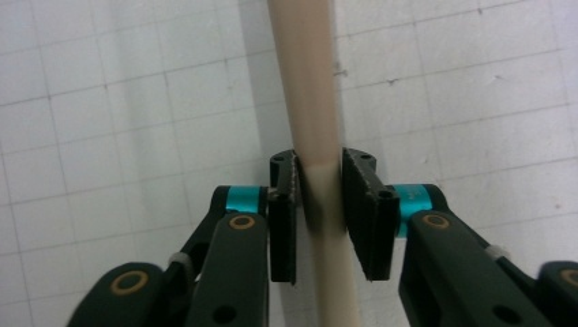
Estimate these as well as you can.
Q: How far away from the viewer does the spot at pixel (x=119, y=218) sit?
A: 11.5 cm
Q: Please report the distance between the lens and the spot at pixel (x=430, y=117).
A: 10.8 cm
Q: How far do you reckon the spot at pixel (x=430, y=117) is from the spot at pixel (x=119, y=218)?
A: 12.4 cm
